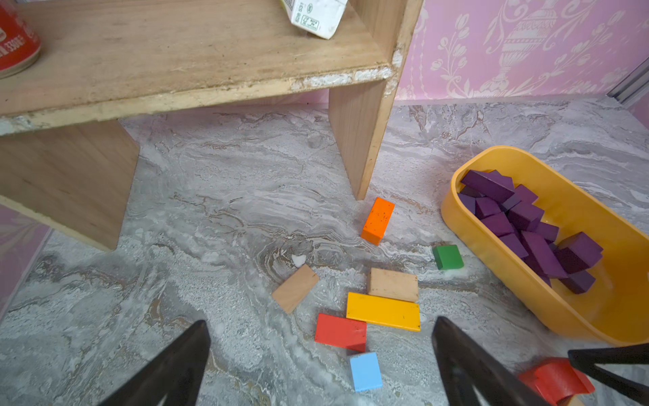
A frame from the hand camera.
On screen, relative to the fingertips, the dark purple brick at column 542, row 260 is higher.
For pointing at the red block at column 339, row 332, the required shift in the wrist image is down.
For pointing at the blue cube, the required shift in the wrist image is down.
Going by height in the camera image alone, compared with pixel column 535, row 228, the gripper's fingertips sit lower.
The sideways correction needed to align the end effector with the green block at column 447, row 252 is 7.0 inches right.
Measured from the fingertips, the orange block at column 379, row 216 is 10.0 inches away.
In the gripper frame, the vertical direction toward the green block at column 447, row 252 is down.
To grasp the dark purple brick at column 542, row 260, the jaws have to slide right.
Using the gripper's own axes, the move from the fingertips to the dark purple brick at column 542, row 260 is 11.2 inches right, 4.4 inches down and 6.6 inches forward.
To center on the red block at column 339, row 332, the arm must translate right.
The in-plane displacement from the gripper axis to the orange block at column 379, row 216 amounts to 3.3 inches right and 3.3 inches down.
